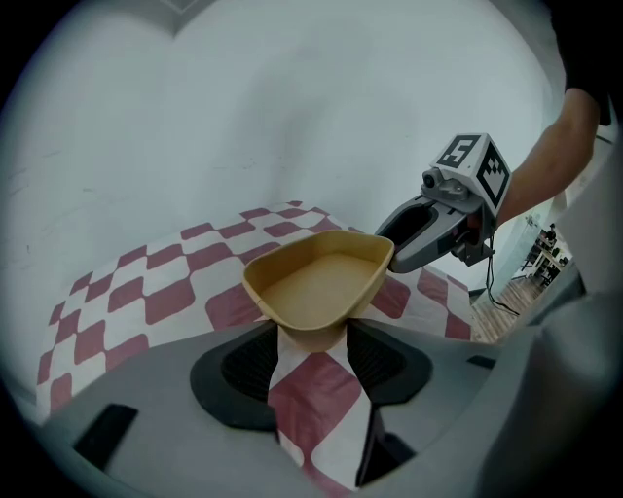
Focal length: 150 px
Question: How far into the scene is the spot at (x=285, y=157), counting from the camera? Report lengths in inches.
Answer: 19.5 in.

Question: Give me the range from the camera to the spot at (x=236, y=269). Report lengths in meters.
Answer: 0.232 m.

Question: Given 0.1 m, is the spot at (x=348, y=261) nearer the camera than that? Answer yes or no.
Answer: No.

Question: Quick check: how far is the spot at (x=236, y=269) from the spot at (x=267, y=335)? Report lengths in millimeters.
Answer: 188 mm.

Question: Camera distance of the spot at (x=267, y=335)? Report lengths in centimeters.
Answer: 7.6 cm.

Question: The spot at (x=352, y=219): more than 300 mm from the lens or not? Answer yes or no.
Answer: Yes.

